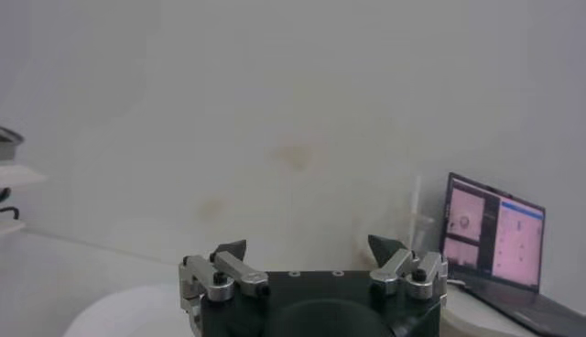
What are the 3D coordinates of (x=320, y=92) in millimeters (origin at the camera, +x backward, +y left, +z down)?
(-731, -62, -196)

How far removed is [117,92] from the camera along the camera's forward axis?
0.635 metres

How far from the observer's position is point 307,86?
722mm

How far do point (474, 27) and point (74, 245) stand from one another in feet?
3.638

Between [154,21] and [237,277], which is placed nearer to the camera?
[237,277]

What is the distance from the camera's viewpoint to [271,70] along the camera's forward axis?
2.292 ft

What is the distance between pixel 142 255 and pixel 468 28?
1.004 meters

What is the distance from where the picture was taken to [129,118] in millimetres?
640

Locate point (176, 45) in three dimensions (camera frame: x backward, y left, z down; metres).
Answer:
(-0.648, 0.258, -0.278)

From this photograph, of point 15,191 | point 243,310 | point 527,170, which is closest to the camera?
point 243,310

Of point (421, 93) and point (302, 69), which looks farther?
point (421, 93)

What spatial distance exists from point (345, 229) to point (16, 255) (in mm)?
663

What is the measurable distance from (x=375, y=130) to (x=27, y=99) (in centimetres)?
76.6

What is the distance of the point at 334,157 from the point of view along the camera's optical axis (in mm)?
753

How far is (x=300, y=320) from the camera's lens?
0.127m

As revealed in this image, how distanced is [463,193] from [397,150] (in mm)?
202

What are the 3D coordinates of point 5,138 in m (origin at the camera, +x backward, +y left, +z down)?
(-0.396, 0.385, -0.047)

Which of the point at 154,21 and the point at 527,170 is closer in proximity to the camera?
the point at 154,21

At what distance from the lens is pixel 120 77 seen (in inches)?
24.99

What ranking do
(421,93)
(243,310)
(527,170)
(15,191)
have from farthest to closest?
(527,170) > (421,93) > (15,191) > (243,310)

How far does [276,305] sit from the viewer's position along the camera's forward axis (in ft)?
0.462

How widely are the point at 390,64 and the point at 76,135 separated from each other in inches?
29.18

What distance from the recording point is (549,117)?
906 millimetres
